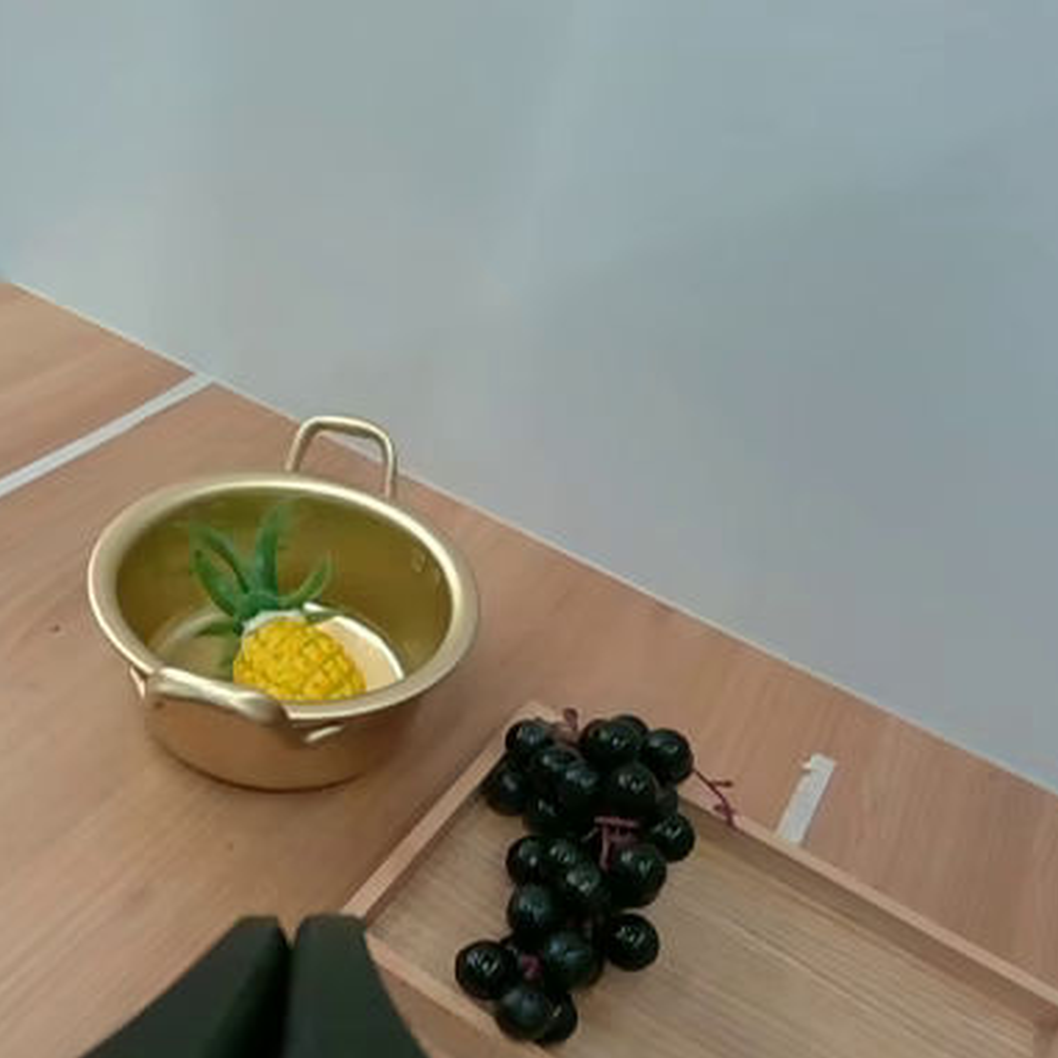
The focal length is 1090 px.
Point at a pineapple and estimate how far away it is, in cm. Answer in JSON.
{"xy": [284, 659], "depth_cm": 45.0}
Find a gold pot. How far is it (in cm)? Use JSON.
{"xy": [401, 592], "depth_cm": 52.4}
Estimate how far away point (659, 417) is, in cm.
55.6
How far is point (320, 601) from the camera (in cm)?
55.4
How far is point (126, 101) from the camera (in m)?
0.628
